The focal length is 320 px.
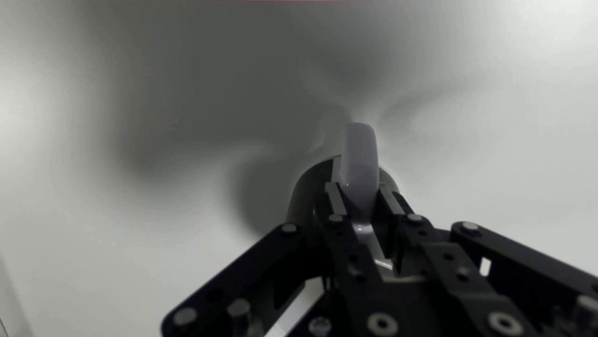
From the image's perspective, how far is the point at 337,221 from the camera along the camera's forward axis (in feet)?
0.39

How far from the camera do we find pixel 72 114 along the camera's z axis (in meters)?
0.26

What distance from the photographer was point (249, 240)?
0.30 meters

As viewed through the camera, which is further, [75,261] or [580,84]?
[75,261]

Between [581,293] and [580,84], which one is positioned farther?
[580,84]

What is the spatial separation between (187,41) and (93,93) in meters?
0.09

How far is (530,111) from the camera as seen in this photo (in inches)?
8.10

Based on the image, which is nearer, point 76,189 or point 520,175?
point 520,175

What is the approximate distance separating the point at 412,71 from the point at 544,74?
0.08 meters

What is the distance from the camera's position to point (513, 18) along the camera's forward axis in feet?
0.60

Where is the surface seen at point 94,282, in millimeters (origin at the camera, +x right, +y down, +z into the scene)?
(-231, 132, 369)

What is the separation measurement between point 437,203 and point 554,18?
135 mm

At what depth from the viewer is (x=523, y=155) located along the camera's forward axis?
0.22m

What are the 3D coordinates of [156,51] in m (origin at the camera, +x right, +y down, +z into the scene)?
(-0.097, -0.082, 0.225)

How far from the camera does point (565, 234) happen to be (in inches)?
9.65

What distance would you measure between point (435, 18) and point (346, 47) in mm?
53

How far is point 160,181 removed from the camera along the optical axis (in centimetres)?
28.2
